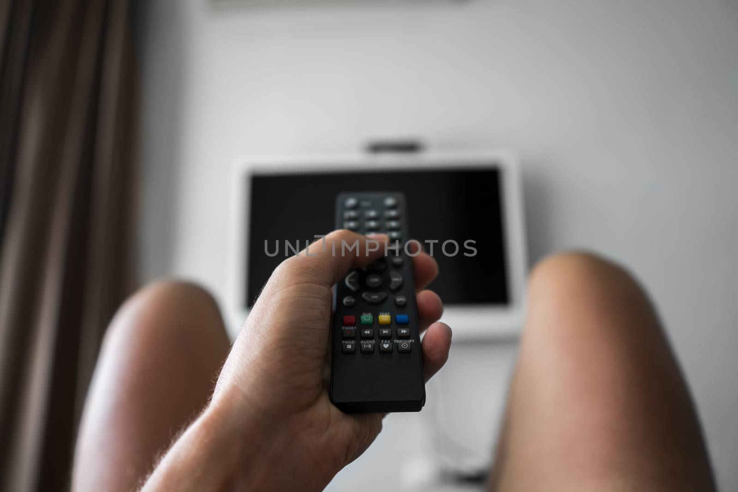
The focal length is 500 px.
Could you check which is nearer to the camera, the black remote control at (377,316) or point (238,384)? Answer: Point (238,384)
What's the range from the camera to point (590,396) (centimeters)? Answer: Approx. 36 centimeters
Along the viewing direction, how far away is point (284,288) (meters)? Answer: Approx. 0.27 meters
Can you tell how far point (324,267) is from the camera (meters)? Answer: Approx. 0.28 meters
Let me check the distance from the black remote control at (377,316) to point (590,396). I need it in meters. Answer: Approx. 0.18 meters
